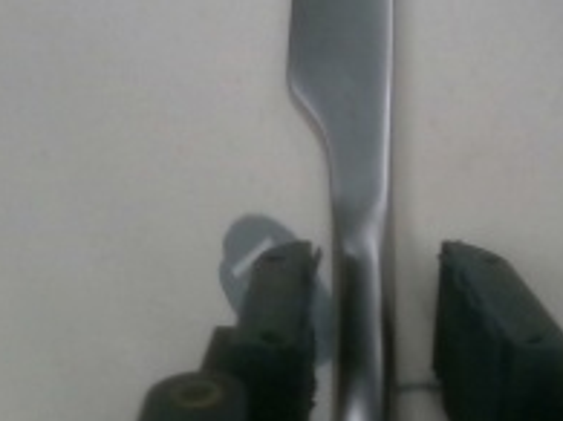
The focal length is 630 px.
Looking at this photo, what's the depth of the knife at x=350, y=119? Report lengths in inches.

The knife at x=350, y=119 sits about 5 in away.

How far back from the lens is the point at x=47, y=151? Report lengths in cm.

It's roughly 14 cm from the lens.

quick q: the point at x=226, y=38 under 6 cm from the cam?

no

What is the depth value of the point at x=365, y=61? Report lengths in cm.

About 12 cm.

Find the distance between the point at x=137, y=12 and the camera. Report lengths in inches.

Looks like 6 in.

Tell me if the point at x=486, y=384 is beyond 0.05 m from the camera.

yes

